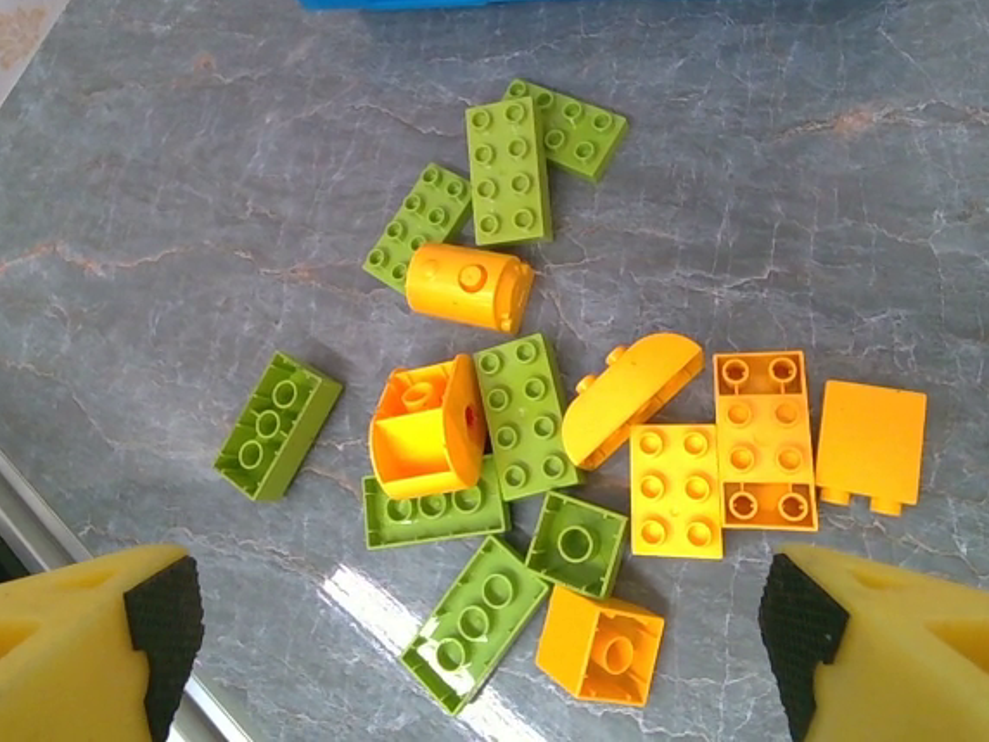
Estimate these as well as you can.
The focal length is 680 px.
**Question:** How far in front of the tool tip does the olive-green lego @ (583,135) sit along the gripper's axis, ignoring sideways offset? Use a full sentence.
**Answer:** The forward offset of the olive-green lego @ (583,135) from the gripper's fingertips along the tool axis is 25.1 centimetres.

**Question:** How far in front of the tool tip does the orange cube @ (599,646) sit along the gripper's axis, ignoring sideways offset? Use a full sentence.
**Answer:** The forward offset of the orange cube @ (599,646) from the gripper's fingertips along the tool axis is 9.7 centimetres.

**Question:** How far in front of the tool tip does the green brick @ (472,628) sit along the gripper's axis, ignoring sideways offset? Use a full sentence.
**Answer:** The forward offset of the green brick @ (472,628) from the gripper's fingertips along the tool axis is 12.1 centimetres.

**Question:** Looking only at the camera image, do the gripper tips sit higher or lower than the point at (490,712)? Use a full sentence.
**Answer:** The gripper tips are higher in the camera image.

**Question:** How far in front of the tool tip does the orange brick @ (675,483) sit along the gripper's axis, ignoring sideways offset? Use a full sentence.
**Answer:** The forward offset of the orange brick @ (675,483) from the gripper's fingertips along the tool axis is 12.9 centimetres.

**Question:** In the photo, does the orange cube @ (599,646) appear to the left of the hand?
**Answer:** no

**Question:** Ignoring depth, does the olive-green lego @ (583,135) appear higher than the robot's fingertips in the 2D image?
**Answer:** Yes.

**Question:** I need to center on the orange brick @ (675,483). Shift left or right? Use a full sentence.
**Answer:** In the photo, the orange brick @ (675,483) is found to the right of the gripper.

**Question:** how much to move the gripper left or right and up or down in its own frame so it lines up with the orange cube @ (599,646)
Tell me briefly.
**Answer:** Shift 4.3 centimetres to the right and 13.8 centimetres down.

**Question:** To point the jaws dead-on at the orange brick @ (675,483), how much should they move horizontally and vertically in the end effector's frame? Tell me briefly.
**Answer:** You'd move 7.3 centimetres to the right and 9.0 centimetres down.

